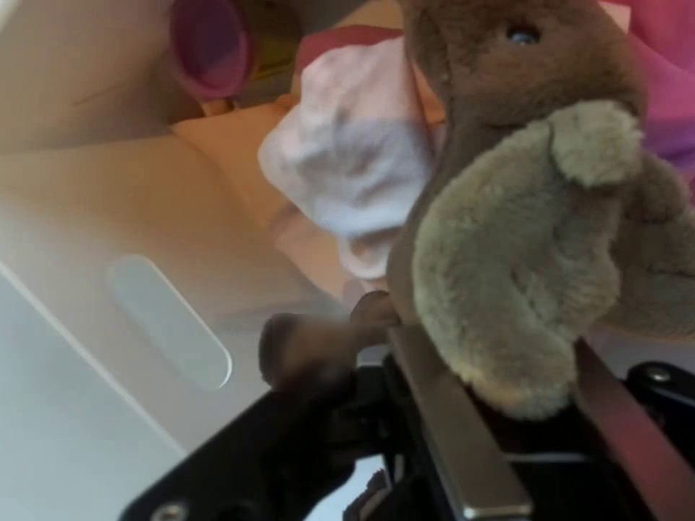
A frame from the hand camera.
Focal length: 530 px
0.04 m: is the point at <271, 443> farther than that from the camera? yes
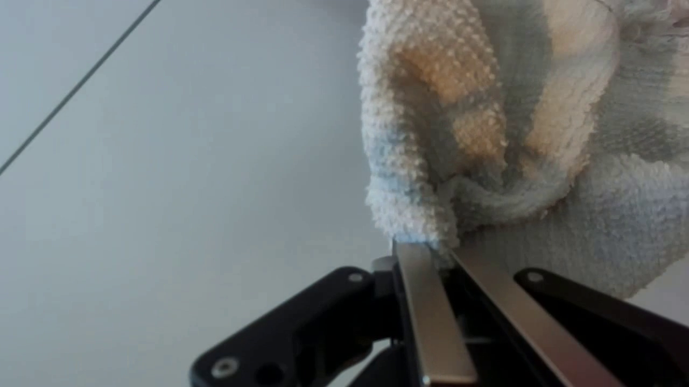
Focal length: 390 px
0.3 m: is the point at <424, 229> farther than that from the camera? no
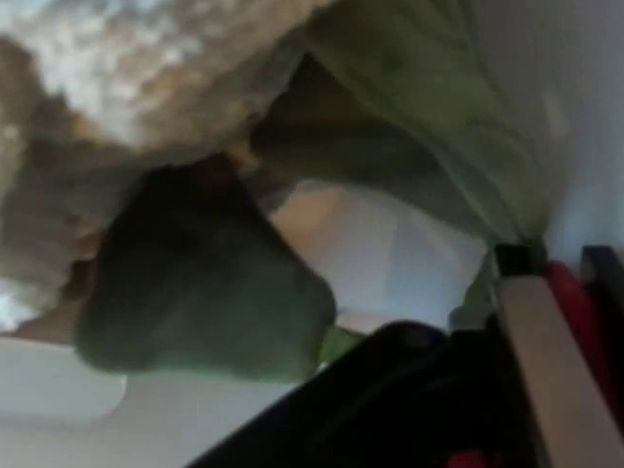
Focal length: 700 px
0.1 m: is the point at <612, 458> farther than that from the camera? no
